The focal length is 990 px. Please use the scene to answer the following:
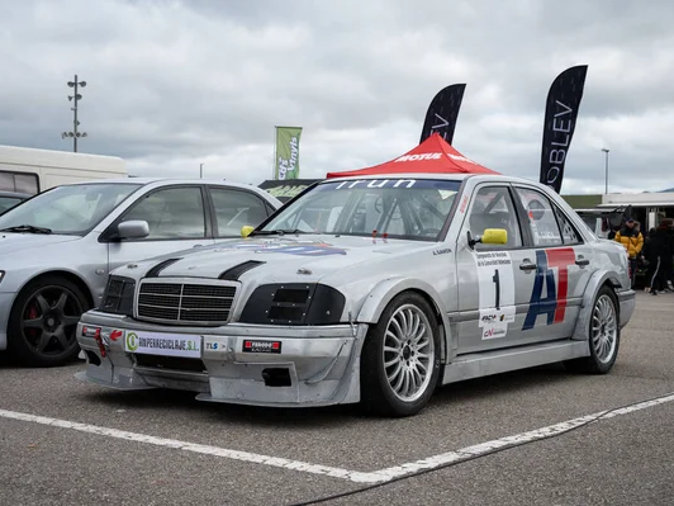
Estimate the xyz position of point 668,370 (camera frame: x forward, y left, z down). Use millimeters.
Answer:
(7891, -2648, 942)

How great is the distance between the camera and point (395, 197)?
22.1 feet

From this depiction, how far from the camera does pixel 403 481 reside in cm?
416

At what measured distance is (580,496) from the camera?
13.0 feet

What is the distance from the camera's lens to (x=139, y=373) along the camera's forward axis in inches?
226

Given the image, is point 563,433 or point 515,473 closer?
point 515,473

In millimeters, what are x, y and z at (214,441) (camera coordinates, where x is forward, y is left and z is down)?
(4901, 604, 933)

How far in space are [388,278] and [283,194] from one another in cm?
2282

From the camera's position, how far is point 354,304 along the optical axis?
17.6 feet

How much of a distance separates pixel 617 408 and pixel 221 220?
4137 mm

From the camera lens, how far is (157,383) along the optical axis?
5714 mm

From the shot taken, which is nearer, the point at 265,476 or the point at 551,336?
the point at 265,476

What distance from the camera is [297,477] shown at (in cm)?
419

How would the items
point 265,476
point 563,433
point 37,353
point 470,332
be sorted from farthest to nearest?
point 37,353 > point 470,332 > point 563,433 > point 265,476

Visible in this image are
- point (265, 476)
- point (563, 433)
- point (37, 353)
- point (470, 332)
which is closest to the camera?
point (265, 476)

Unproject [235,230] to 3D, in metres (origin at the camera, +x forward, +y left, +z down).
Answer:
(8.92, 0.92, -0.21)

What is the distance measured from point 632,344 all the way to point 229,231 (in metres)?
4.25

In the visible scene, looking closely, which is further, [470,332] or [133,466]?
[470,332]

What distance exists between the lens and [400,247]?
19.8ft

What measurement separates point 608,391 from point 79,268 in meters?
4.09

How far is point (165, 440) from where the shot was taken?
4919 mm

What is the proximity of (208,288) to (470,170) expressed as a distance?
1433cm

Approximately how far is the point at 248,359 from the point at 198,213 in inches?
148
